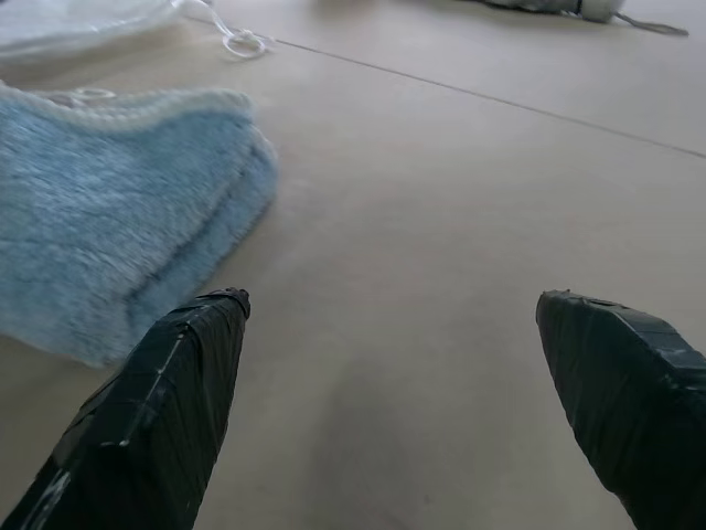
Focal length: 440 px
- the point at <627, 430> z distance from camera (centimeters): 6.7
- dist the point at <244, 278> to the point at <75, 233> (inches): 2.3
